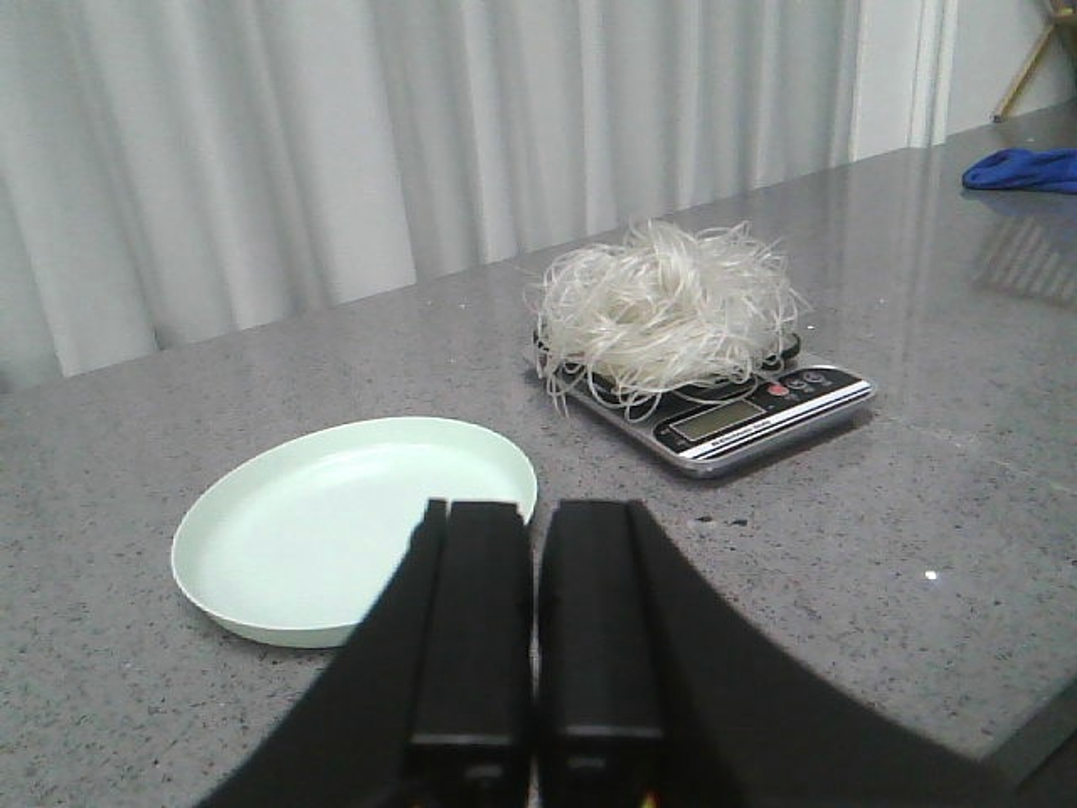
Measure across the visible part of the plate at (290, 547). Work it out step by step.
Actual size ~ 18.0 cm
Opposite edges: (205, 611), (481, 428)
Size in pixels = sqrt((481 - 205)**2 + (611 - 428)**2) = 331 px
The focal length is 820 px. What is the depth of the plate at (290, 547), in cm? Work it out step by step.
Depth = focal length * actual size / size in pixels = 820 * 18.0 / 331 = 44.6 cm
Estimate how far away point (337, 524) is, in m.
0.45
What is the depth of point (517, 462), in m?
0.46
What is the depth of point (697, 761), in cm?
6.8
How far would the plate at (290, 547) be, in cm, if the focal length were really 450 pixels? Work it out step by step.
Depth = focal length * actual size / size in pixels = 450 * 18.0 / 331 = 24.5 cm
